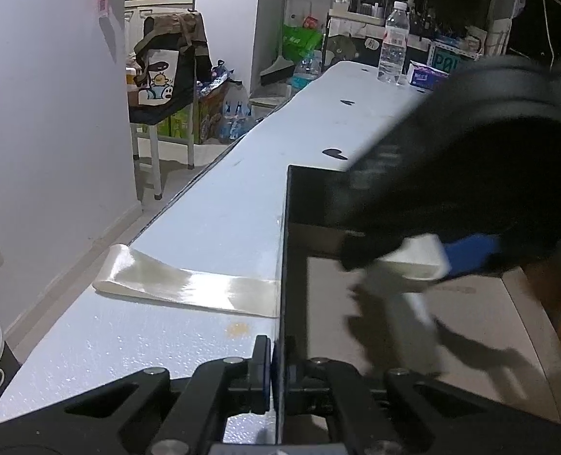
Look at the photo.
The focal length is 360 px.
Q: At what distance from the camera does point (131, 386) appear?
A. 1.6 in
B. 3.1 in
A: B
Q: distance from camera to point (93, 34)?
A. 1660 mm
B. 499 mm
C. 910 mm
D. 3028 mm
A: C
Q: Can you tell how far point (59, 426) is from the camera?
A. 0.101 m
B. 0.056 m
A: B
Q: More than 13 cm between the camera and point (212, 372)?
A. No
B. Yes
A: A
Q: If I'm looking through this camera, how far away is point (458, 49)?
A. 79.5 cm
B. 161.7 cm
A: B
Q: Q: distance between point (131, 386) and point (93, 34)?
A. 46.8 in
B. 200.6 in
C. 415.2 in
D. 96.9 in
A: A
